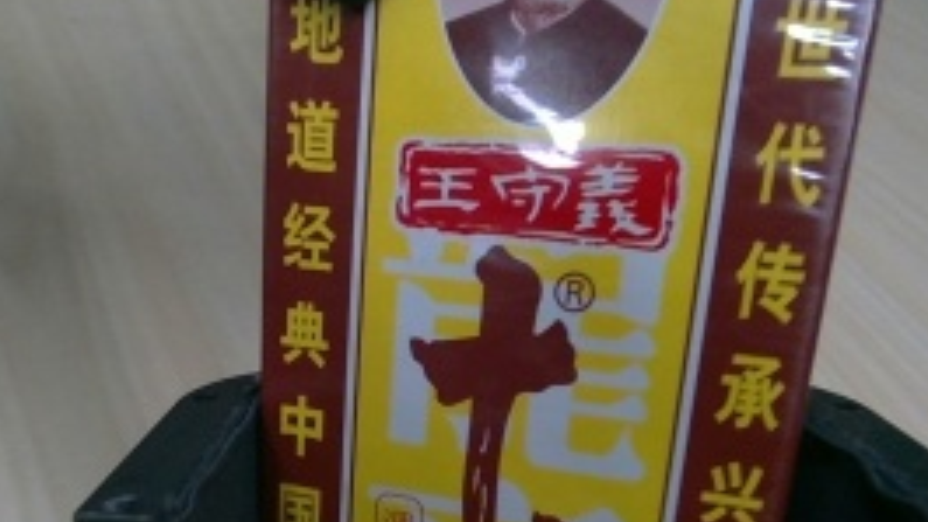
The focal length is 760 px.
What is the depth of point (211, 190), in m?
0.227
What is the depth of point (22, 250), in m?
0.199
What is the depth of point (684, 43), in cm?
6.4
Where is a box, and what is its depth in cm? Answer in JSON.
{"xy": [565, 124], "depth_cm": 6.8}
